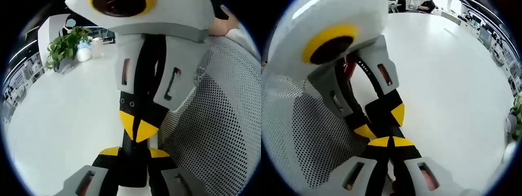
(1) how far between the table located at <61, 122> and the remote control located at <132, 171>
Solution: 20.8 cm.
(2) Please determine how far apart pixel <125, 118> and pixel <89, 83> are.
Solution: 23.5 cm.
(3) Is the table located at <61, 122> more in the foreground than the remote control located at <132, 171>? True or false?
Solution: False.
